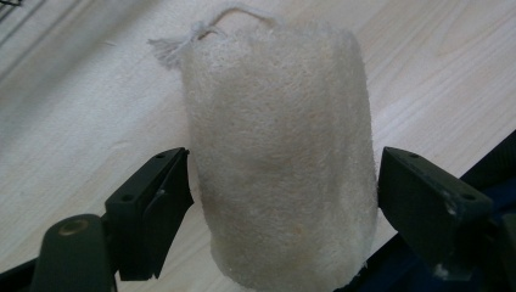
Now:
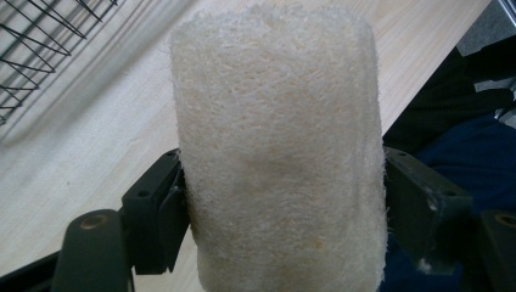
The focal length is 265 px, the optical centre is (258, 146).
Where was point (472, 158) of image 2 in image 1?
out of view
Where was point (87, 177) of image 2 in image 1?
[50, 186]
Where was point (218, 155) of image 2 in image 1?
moved
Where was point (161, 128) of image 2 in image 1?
[158, 129]
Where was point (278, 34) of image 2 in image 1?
moved
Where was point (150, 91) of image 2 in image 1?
[146, 75]
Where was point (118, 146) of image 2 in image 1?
[96, 149]
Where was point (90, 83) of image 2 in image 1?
[58, 54]
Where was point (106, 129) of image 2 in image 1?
[79, 124]
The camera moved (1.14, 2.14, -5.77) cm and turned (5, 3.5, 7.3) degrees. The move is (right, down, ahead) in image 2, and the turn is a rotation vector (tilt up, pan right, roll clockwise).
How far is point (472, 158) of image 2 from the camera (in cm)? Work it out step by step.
Match in image 1: out of view, so can't triangulate
Depth ≈ 28.1 cm
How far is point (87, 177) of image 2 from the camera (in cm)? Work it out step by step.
Match in image 1: (50, 186)
Lens distortion: small
Without the rotation = (50, 186) rotated by (-5, -3.5, -7.3) degrees = (26, 242)
Disparity in y = 242 − 177 = 65 px
Pixels from centre = 242 − 146 = 96 px
Depth = (focal length × move down − pixels from centre × move ahead) ÷ disparity = (265 × 2.14 − 96 × (-5.77)) ÷ 65 = (567.1 − (-553.92)) ÷ 65 = 1121.02 ÷ 65 = 17.2 cm
